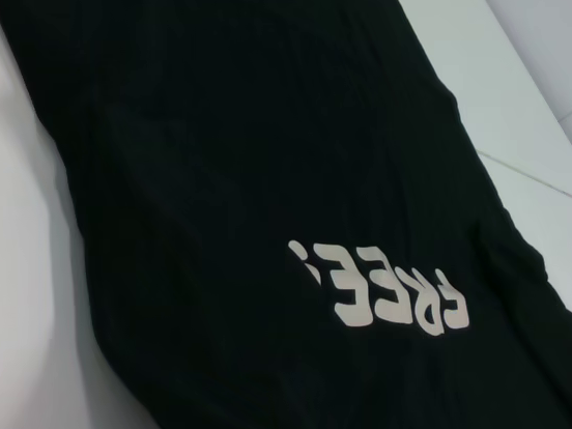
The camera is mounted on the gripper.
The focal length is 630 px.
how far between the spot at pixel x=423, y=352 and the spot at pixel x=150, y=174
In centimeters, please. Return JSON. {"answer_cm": 20.5}
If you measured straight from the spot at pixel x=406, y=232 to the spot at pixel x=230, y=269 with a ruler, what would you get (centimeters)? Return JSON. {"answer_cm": 19.9}
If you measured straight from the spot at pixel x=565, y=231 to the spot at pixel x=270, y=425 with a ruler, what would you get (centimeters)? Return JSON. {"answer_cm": 57.7}
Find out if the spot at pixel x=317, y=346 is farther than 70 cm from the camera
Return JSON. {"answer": false}
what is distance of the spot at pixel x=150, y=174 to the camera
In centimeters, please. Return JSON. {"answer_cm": 27.3}
